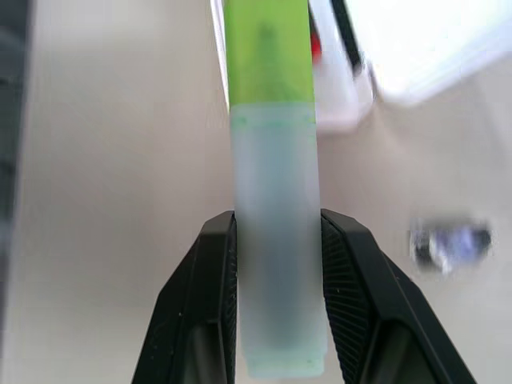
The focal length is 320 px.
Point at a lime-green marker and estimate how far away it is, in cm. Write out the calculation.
Location: (283, 324)
Edge pixels: (235, 189), (318, 185)
Size in the image = √((318 − 235)² + (189 − 185)²) = 83 px
Physical size ≈ 2.2 cm
Depth = focal length × physical size ÷ size in the image = 320 × 2.2 ÷ 83 = 8.5 cm
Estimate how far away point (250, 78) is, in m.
0.083
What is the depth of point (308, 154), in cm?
8.4
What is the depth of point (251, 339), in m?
0.087
